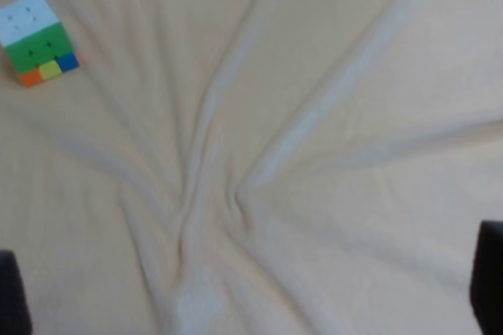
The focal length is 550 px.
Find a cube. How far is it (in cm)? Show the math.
Pixel: (36, 39)
Edges: (6, 53), (62, 25)
Size in the image = sqrt((62 - 6)^2 + (53 - 25)^2) = 63 px
True size ≈ 5.4 cm
Depth = focal length * true size / size in the image = 550 * 5.4 / 63 = 47.1 cm
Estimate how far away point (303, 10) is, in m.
0.56
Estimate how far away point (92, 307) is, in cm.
39.6
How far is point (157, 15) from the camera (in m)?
0.58
